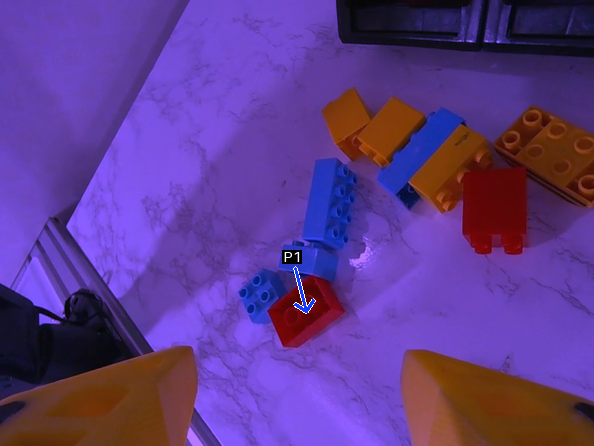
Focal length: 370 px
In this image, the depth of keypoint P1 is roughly twenty-six centimetres.
